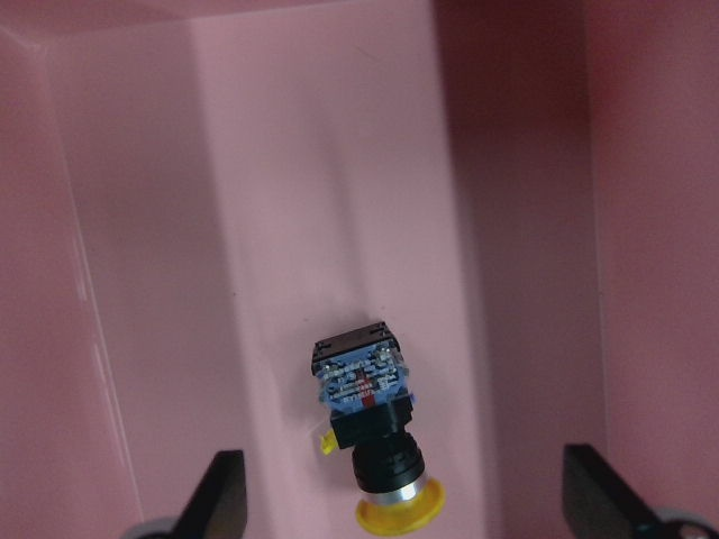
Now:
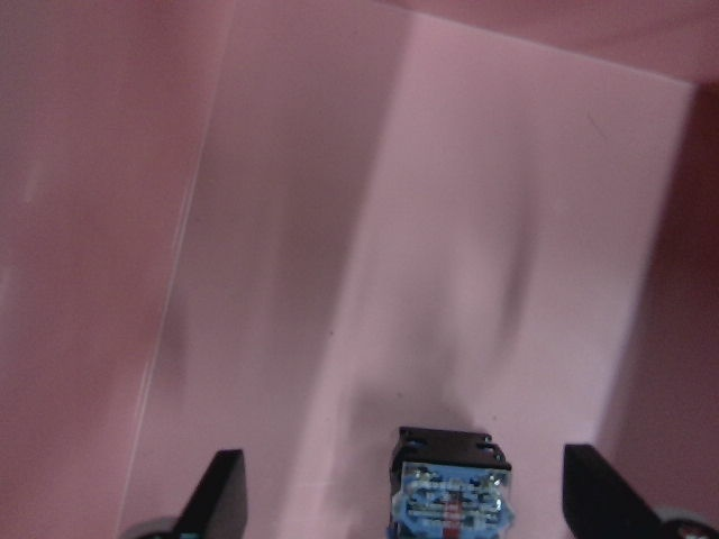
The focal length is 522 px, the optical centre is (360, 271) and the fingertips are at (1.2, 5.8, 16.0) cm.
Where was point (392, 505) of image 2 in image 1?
[319, 398]
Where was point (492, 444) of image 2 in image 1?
[383, 326]
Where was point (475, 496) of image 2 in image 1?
[373, 367]
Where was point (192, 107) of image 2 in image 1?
[47, 166]
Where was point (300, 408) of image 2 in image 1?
[235, 359]
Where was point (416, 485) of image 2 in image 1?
[328, 376]
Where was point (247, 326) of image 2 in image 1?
[168, 315]
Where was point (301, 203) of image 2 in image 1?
[168, 206]
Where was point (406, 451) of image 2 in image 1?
[315, 356]
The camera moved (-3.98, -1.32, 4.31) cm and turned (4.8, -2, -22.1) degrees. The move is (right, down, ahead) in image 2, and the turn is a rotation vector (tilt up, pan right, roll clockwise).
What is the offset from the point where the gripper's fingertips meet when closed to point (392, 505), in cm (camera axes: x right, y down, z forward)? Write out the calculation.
Same point in image 1: (319, 398)
Lens distortion: small
Without the rotation = (319, 398) rotated by (-4.8, 2, 22.1) degrees = (282, 422)
Parallax in x = 282 - 392 = -110 px
Pixels from centre = 282 - 360 = -78 px
Depth = (focal length * move right - pixels from centre * move ahead) / parallax = (522 * (-3.98) - (-78) * 4.31) / (-110) = (-2077.56 - (-336.18)) / (-110) = -1741.38 / (-110) = 15.8 cm
Right of the camera = (x - centre x) * depth / focal length = (392 - 360) * 15.8 / 522 = 1.0 cm
Down from the camera = (y - centre y) * depth / focal length = (505 - 271) * 15.8 / 522 = 7.1 cm
Offset = (right, down, depth) - fingertips = (1.0, 7.1, 15.8) - (1.2, 5.8, 16.0) = (-0.2, 1.3, -0.2) cm
Between the fingers? maybe
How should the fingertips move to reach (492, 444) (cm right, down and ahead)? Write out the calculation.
Same point in image 1: (383, 326)
Lens distortion: small
Without the rotation = (383, 326) rotated by (-4.8, 2, 22.1) degrees = (370, 378)
Parallax in x = 370 - 492 = -122 px
Pixels from centre = 370 - 360 = 10 px
Depth = (focal length * move right - pixels from centre * move ahead) / parallax = (522 * (-3.98) - 10 * 4.31) / (-122) = (-2077.56 - 43.1) / (-122) = -2120.66 / (-122) = 17.4 cm
Right of the camera = (x - centre x) * depth / focal length = (492 - 360) * 17.4 / 522 = 4.4 cm
Down from the camera = (y - centre y) * depth / focal length = (444 - 271) * 17.4 / 522 = 5.8 cm
Offset = (right, down, depth) - fingertips = (4.4, 5.8, 17.4) - (1.2, 5.8, 16.0) = (3.2, 0.0, 1.4) cm
Between the fingers? maybe
